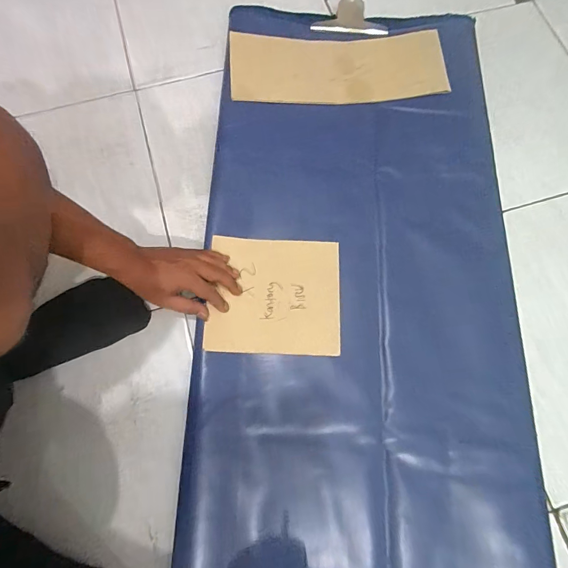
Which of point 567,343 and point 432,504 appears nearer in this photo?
point 432,504

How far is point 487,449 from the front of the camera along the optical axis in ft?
1.548

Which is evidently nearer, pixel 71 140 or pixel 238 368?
pixel 238 368

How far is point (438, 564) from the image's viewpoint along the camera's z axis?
45.0 cm

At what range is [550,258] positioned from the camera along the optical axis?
55.2cm

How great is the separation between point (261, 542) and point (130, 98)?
2.325 ft

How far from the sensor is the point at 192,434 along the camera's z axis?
0.459m

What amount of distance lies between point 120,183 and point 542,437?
732mm

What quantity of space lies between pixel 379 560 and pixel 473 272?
15.28 inches

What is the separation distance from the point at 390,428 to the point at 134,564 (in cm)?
36.0

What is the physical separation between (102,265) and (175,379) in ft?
0.621

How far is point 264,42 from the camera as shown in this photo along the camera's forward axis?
59.4 cm

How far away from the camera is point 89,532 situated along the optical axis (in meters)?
0.442

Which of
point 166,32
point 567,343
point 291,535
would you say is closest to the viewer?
point 291,535

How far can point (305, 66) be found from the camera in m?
0.590

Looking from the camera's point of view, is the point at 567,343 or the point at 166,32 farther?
the point at 166,32

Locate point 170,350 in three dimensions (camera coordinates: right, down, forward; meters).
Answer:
(-0.164, 0.093, 0.499)

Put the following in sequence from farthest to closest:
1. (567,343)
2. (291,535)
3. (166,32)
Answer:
1. (166,32)
2. (567,343)
3. (291,535)

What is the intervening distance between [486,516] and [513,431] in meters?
0.106

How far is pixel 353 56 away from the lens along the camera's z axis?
0.612 meters

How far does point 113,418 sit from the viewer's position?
1.561ft

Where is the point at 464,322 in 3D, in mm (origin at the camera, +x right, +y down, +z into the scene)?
(249, 52, 501)

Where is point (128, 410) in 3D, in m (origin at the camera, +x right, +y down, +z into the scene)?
(-0.215, 0.172, 0.480)
